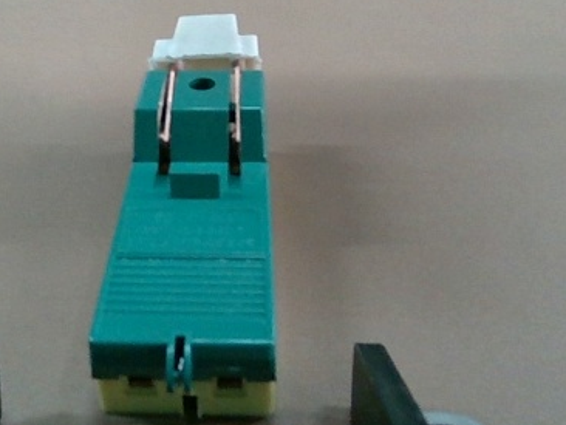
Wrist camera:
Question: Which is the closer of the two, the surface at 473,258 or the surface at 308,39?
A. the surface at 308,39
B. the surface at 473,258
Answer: B. the surface at 473,258

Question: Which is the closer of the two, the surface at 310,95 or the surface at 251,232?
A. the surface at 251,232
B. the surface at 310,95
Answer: A. the surface at 251,232

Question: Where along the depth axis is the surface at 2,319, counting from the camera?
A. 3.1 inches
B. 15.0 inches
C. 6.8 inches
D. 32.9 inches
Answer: C. 6.8 inches

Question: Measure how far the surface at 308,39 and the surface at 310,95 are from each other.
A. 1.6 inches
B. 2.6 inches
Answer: B. 2.6 inches

